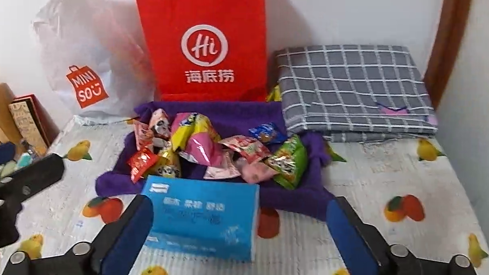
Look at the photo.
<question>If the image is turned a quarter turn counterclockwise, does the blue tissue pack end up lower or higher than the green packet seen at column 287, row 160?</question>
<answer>lower</answer>
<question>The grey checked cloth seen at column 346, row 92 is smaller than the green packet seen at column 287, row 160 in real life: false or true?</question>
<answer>false</answer>
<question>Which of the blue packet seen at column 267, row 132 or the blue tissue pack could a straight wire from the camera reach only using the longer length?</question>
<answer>the blue packet</answer>
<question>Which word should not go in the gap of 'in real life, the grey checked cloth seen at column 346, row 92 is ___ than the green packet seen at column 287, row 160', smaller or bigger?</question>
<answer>smaller</answer>
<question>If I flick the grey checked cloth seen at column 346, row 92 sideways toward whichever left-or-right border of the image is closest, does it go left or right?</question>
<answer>right</answer>
